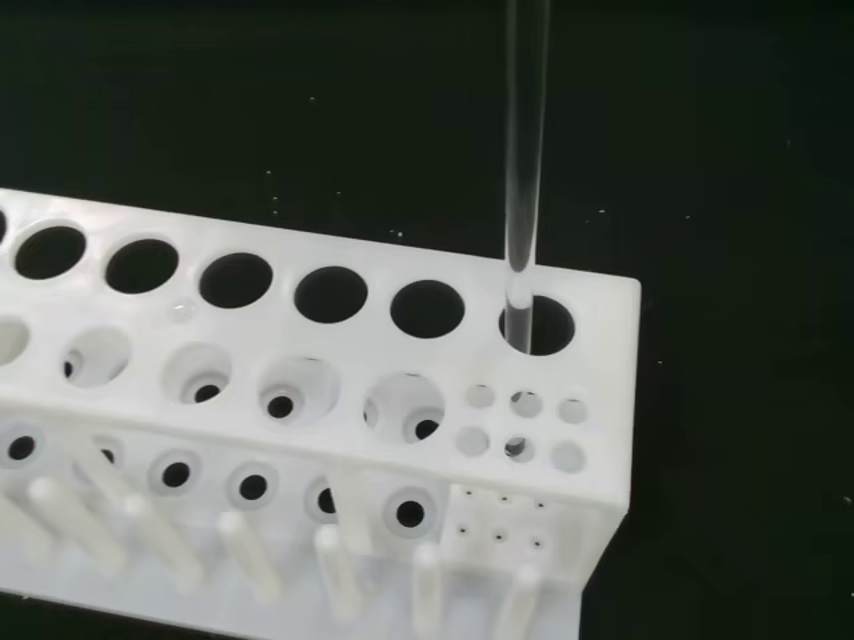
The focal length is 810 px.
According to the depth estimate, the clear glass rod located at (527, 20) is 16 cm from the camera.
